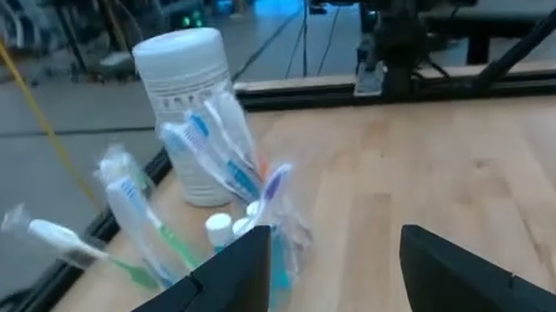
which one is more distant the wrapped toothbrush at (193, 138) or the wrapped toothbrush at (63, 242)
The wrapped toothbrush at (193, 138)
